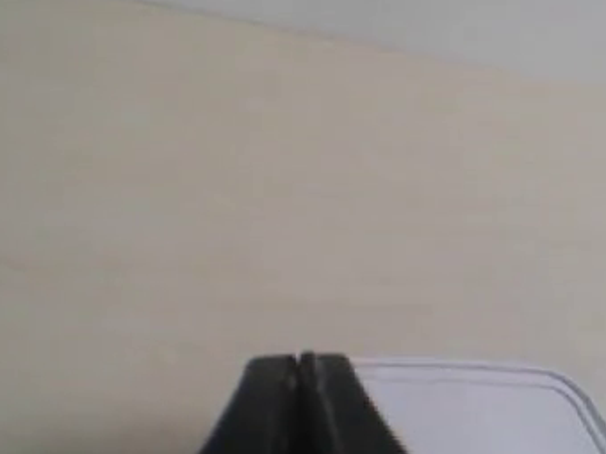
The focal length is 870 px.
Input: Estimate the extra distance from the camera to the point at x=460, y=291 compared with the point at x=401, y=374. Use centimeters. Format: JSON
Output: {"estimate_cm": 7.6}
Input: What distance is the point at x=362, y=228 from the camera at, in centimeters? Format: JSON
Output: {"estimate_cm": 57.2}
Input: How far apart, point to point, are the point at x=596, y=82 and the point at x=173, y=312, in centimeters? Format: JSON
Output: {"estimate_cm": 56.5}
